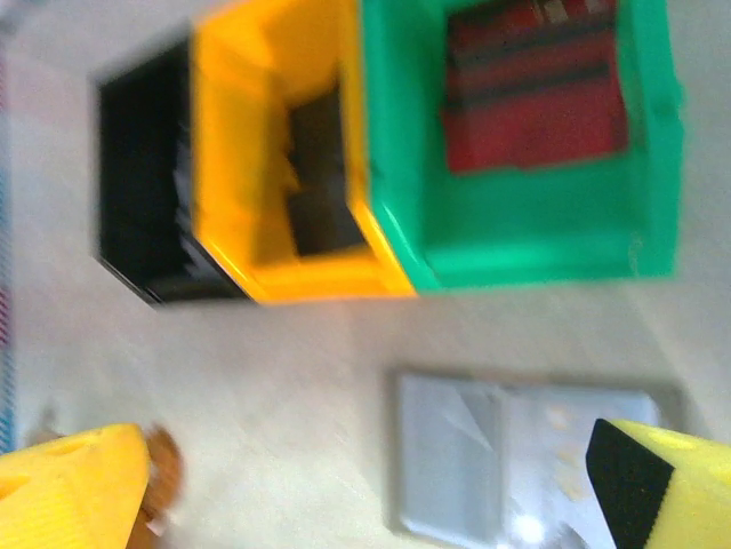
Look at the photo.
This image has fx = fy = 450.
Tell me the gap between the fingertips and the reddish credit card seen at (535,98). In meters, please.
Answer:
0.217 meters
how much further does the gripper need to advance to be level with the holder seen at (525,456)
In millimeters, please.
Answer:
102 millimeters
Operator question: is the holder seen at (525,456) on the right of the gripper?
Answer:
yes
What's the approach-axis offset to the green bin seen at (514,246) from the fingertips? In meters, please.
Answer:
0.128 meters
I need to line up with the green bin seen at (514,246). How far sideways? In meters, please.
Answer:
right: 0.071 meters
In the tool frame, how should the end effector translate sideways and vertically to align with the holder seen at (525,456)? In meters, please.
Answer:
right: 0.085 meters / down: 0.117 meters
